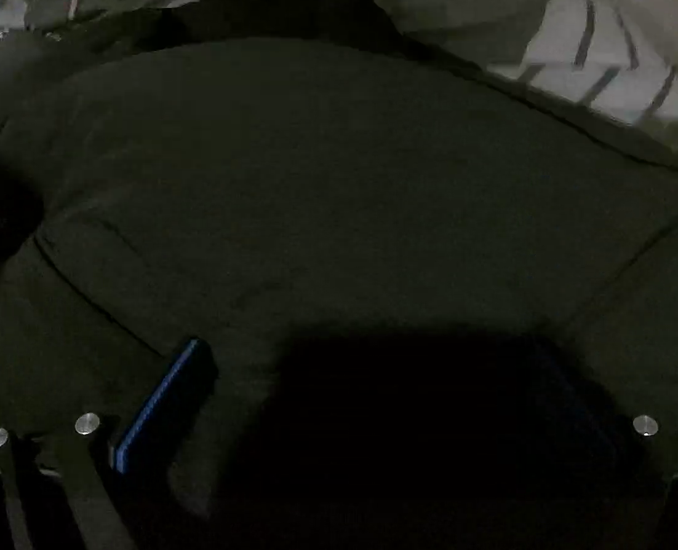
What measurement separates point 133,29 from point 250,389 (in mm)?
264

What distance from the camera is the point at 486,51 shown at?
0.836ft

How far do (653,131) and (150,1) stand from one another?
516mm

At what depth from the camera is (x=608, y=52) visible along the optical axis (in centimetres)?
23.1

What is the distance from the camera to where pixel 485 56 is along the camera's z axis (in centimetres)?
25.8

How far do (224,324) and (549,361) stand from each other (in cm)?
10.8

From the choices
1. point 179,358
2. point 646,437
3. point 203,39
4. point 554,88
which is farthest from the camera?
point 554,88

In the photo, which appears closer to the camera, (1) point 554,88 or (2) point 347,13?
(2) point 347,13

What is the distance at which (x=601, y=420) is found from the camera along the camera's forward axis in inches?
2.61

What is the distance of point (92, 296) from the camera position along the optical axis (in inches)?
5.50

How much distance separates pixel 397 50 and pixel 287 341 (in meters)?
0.195

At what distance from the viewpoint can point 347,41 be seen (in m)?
0.207

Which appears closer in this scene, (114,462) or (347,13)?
(114,462)

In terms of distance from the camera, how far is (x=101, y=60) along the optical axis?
192 mm

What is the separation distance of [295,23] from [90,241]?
18.2 centimetres

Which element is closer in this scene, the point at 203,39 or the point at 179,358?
the point at 179,358

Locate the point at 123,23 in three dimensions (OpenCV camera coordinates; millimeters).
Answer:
(-174, -188, 208)

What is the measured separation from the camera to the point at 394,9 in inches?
9.92

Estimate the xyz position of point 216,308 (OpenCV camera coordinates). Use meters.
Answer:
(-0.045, 0.013, 0.134)

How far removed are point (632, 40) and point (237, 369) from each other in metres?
0.441

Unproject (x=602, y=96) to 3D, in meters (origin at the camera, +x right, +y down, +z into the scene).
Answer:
(0.231, -0.154, 0.245)

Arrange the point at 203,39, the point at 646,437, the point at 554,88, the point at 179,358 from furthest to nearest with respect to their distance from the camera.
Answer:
the point at 554,88
the point at 203,39
the point at 179,358
the point at 646,437

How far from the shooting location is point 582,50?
0.767 ft
